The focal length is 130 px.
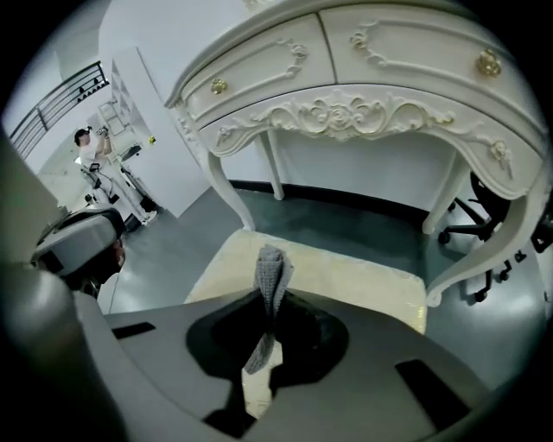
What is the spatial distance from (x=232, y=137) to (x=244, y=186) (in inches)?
35.39

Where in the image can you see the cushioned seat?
(362, 281)

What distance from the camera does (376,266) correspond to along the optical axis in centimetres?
14.1

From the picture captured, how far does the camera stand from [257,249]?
8.13 inches

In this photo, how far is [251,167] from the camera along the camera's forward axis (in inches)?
37.35

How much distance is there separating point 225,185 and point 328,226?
0.576 metres

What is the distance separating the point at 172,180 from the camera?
3.695 feet

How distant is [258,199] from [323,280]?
37.25 inches

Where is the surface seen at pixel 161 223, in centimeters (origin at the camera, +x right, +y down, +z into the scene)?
(-143.9, -0.2, 136.5)

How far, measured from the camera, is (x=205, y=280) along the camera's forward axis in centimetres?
19.6

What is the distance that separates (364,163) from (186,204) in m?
1.624

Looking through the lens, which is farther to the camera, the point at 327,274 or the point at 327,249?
the point at 327,249

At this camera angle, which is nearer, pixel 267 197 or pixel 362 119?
pixel 362 119

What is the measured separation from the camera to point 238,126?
0.789ft

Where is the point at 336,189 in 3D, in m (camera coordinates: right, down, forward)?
(0.370, -0.200, 0.715)

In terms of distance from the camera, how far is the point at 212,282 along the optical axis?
18.8 centimetres

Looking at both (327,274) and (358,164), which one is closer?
(327,274)

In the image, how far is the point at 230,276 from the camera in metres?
0.187
